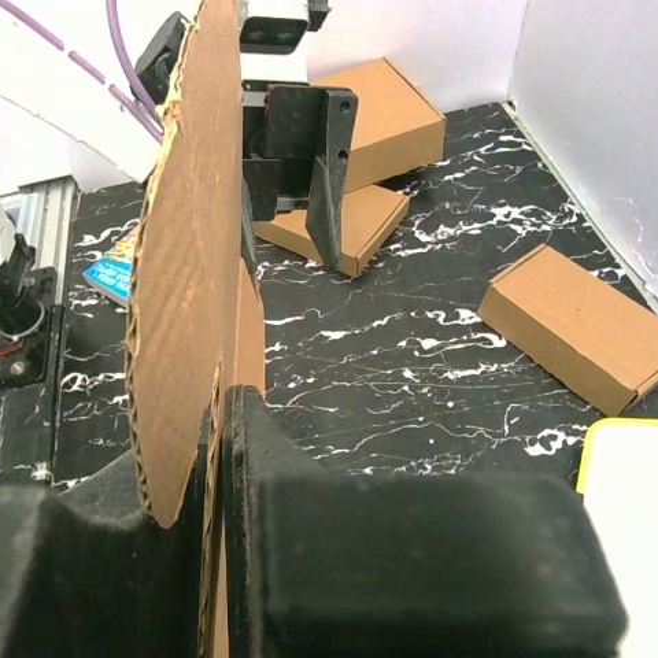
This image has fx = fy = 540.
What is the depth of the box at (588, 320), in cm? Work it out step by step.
Real size: about 10.9 cm
Edge pixels: (551, 372), (612, 288)
Size in pixels = sqrt((612 - 551)^2 + (372 - 288)^2) = 104 px
Depth = focal length * real size / size in pixels = 540 * 10.9 / 104 = 56.6 cm
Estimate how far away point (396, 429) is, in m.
0.57
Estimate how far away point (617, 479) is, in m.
0.46
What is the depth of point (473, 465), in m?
0.54
